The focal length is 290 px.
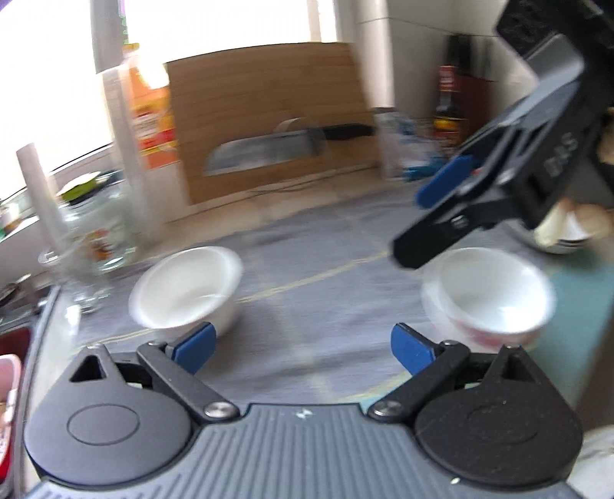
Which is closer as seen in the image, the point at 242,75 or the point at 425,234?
the point at 425,234

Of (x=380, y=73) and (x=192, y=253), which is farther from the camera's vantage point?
(x=380, y=73)

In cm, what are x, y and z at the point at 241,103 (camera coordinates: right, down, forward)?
(-10.7, -25.1, 42.4)

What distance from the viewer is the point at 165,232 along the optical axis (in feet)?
1.513

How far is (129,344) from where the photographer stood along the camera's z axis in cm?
27.9

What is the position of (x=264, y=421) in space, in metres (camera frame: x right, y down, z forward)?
(-0.009, 0.037, 0.056)

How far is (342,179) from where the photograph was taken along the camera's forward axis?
58.7cm

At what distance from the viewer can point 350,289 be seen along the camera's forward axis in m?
0.307

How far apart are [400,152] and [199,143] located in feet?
1.251

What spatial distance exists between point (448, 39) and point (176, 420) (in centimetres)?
81.7

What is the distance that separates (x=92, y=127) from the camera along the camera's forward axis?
48.7cm

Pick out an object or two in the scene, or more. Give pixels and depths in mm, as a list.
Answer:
- single white bowl (188, 284): 308 mm

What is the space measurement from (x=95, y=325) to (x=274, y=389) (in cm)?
28.5

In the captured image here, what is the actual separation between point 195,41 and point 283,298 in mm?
622

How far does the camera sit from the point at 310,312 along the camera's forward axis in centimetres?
28.9

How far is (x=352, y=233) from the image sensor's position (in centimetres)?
40.2

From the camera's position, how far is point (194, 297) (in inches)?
12.27

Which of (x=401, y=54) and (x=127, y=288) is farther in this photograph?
(x=401, y=54)
